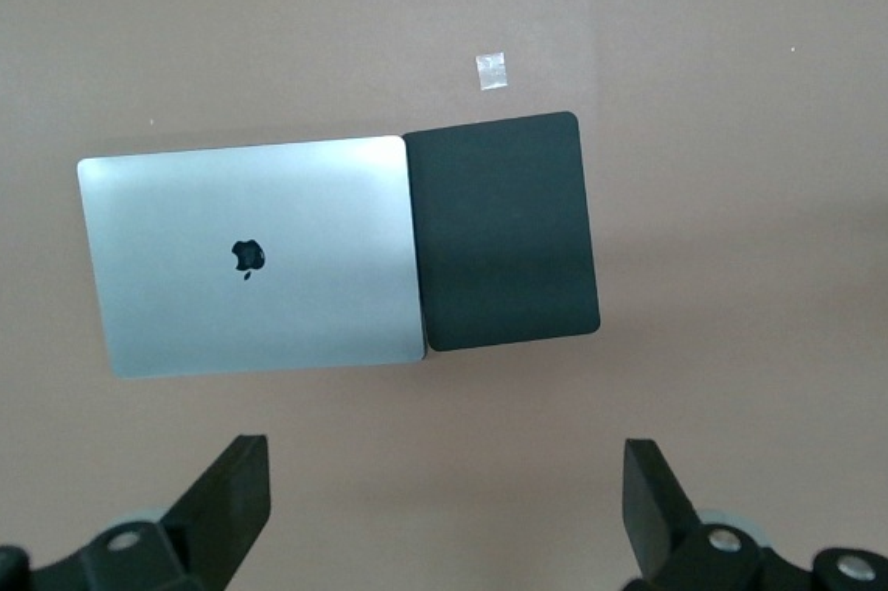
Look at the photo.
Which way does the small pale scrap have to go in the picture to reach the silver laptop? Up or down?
down
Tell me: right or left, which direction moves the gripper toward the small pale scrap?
right
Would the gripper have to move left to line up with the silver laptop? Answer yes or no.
yes
